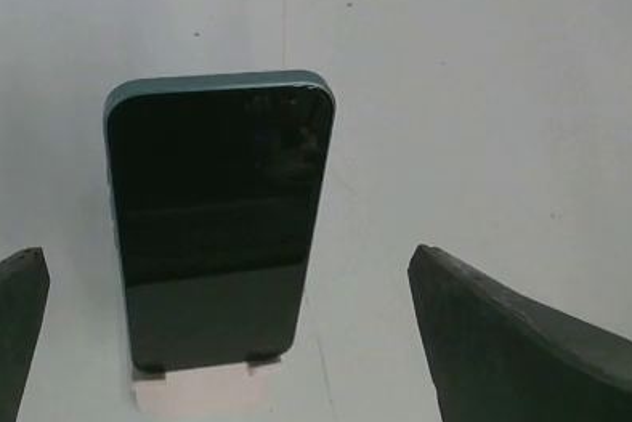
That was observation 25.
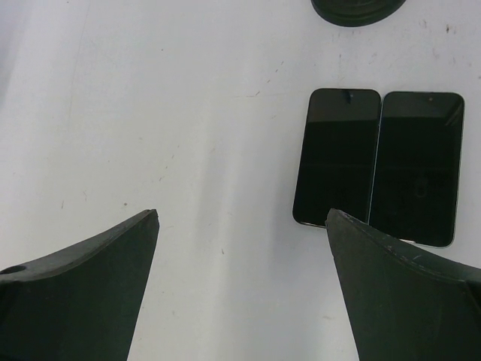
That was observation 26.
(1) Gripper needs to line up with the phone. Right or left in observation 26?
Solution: Right.
